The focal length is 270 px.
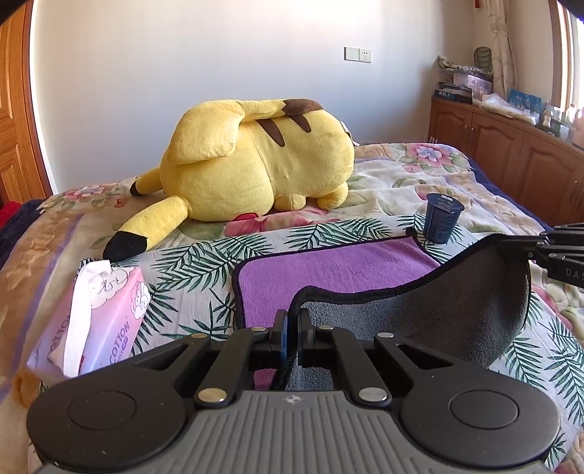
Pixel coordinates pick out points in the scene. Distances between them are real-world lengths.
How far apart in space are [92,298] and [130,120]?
1388mm

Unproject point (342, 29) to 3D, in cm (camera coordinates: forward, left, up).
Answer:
(112.0, -26.6, 124.8)

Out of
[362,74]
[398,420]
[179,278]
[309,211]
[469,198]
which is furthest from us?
[362,74]

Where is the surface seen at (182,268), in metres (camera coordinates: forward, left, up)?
(0.348, 0.153, -0.021)

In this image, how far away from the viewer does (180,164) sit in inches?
16.21

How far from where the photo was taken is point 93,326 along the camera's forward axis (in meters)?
0.191

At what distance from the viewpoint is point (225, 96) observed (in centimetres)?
122.9

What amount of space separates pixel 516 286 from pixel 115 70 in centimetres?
168.3

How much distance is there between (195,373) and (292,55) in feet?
5.077

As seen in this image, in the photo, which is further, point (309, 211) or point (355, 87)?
point (355, 87)

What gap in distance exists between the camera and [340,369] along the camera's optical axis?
7.5 cm

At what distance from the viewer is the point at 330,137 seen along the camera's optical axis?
1.573 ft

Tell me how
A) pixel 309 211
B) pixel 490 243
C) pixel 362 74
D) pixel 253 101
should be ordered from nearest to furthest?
pixel 490 243 < pixel 253 101 < pixel 309 211 < pixel 362 74

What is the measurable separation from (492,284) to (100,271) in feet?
1.203

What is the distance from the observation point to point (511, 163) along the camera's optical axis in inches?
39.58

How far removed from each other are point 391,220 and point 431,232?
0.262ft

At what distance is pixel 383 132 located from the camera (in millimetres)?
1550

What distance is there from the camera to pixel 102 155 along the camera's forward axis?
1.192 meters

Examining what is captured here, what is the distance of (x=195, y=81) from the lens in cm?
113.5

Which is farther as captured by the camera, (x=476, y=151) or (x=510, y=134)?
(x=476, y=151)

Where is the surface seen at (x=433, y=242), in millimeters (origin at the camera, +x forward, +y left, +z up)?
(408, -228, 17)

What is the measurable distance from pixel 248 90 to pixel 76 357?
1.441 metres

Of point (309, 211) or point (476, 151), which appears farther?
point (476, 151)
